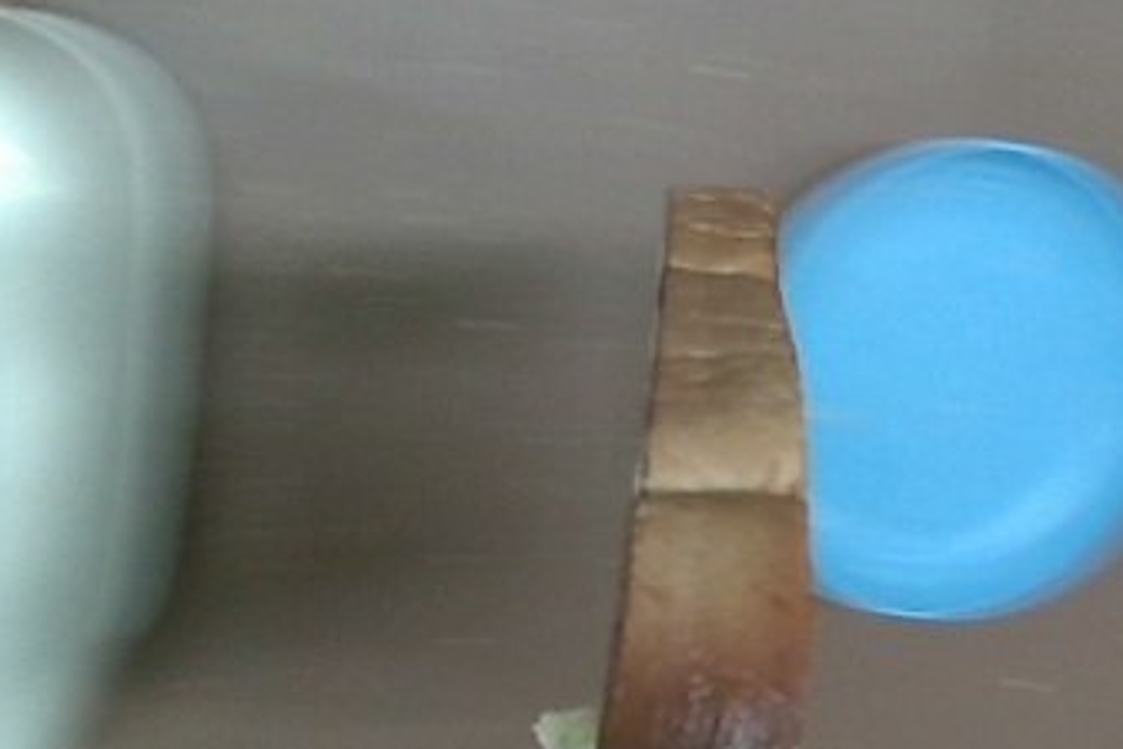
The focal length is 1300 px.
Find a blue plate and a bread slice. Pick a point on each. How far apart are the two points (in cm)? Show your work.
Blue plate: pixel (990, 299), depth ≈ 53.5 cm
Bread slice: pixel (710, 667), depth ≈ 11.7 cm
Difference in the image plane ≈ 12.4 cm
Depth difference = 53.5 - 11.7 = 41.8 cm
Straight-line distance = √(difference in the image plane² + depth difference²) = √(12.4² + 41.8²) = 43.6 cm
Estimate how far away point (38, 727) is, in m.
0.33
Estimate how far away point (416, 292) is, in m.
0.48
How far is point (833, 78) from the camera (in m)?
0.50
